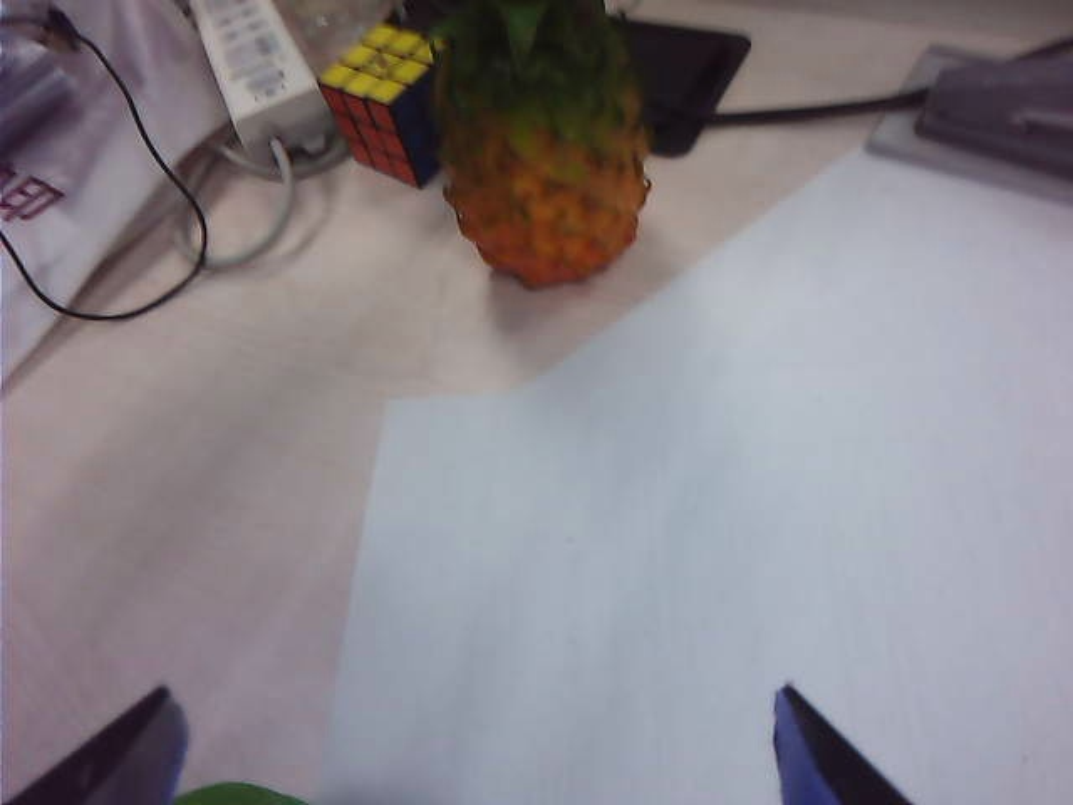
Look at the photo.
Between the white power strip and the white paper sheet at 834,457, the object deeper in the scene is the white power strip.
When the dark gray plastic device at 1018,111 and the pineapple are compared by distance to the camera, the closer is the pineapple.
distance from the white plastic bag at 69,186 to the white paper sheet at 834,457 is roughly 46 cm
